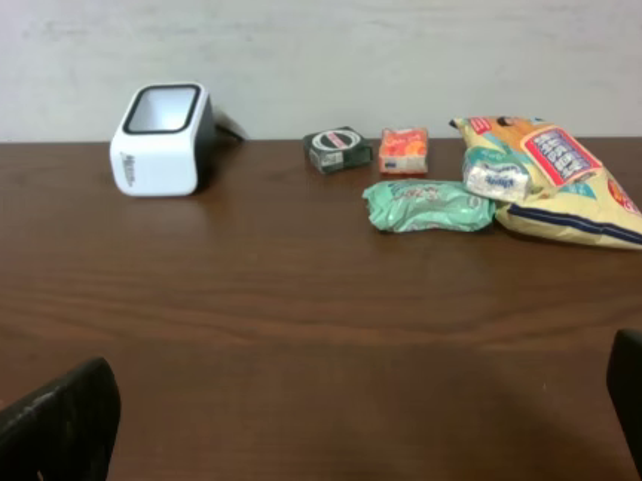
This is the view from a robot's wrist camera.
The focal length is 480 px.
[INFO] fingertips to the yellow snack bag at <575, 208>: 33.2 centimetres
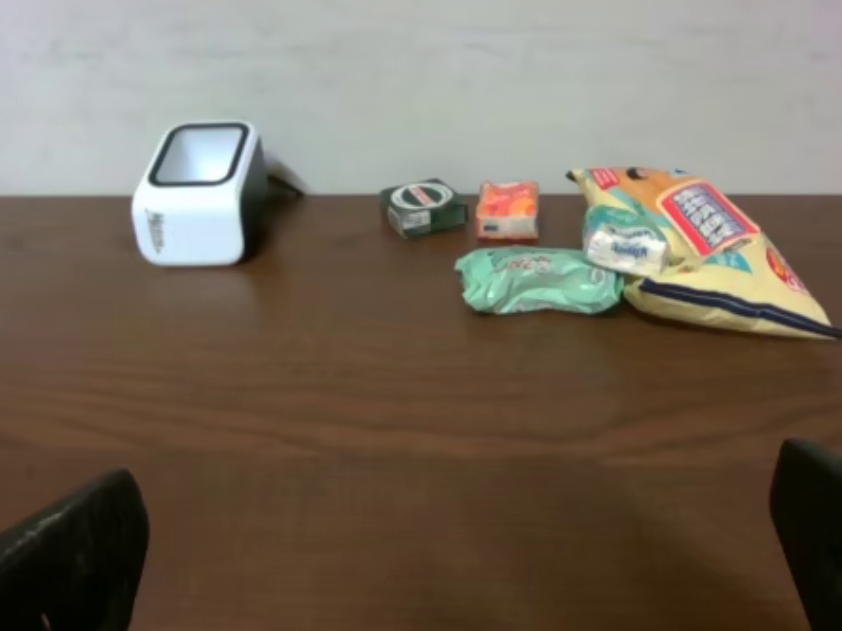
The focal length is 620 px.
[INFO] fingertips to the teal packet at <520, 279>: 32.5 centimetres
